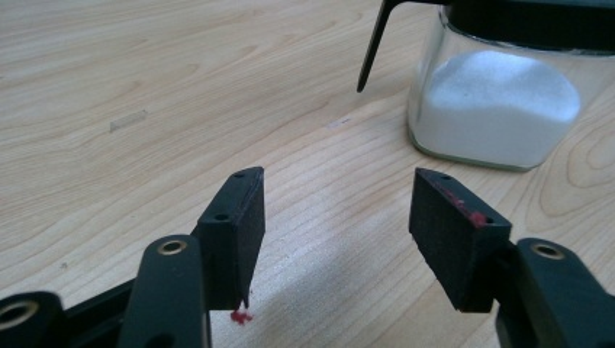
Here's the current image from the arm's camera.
the spot at (180, 76) camera distance - 223 mm
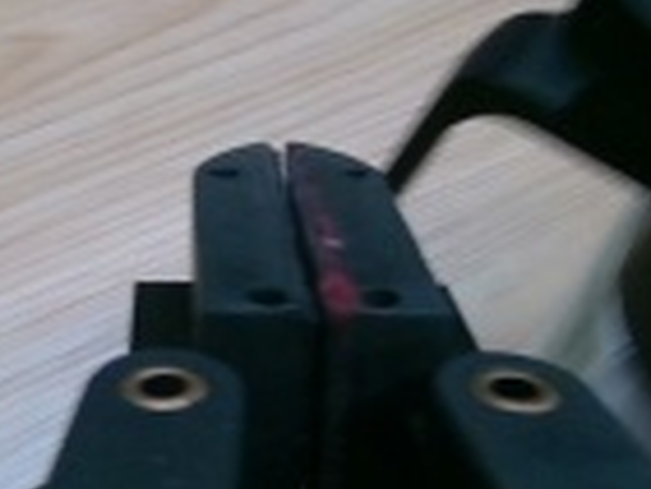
the spot at (186, 256) camera distance - 181 mm
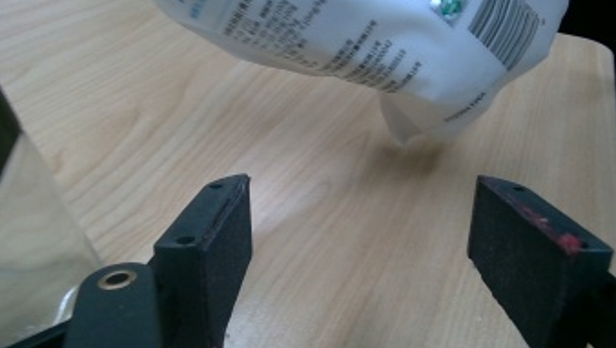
the spot at (28, 248) camera distance - 164 mm
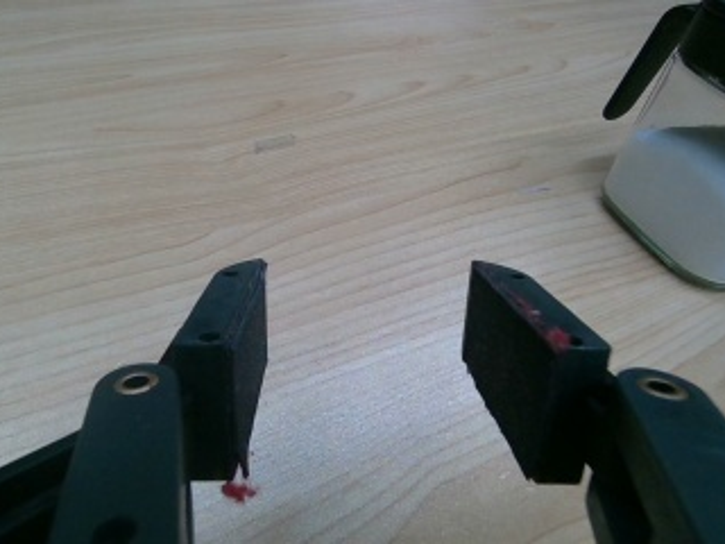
the spot at (340, 266) camera distance - 188 mm
